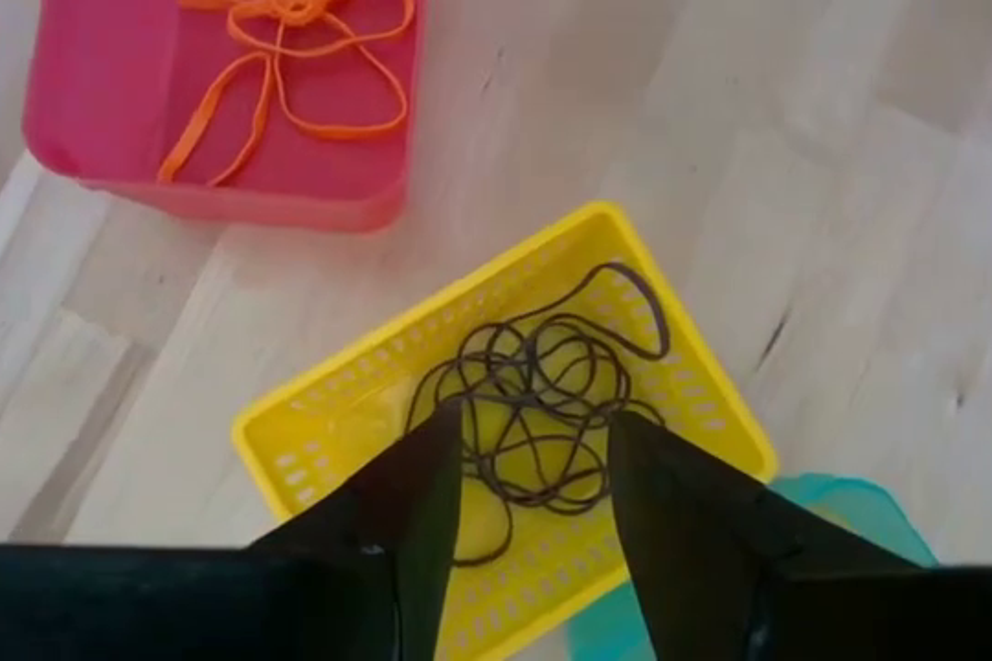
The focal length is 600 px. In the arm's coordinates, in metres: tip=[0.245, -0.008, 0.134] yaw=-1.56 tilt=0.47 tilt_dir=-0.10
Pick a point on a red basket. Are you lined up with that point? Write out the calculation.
Red basket: pixel (230, 105)
Spot straight below the gripper: (472, 422)
Gap right in the picture ≈ -0.107 m
Gap up in the picture ≈ 0.137 m
Picture right, in the arm's axes = (cos(yaw), sin(yaw)) = (cos(-1.56), sin(-1.56)) = (0.011, -1.000)
Picture up, in the arm's axes = (-sin(yaw), cos(yaw)) = (1.000, 0.011)
Move = gap right × picture right + gap up × picture up = -0.107 × (0.011, -1.000) + 0.137 × (1.000, 0.011) = (0.136, 0.109) m
Goal = tip + move = (0.245, -0.008) + (0.136, 0.109) = (0.381, 0.101) m
Distance to move = √(0.136² + 0.109²) = 0.174 m
Lined up (within 0.02 m)? 0.174 ≥ 0.02, so no
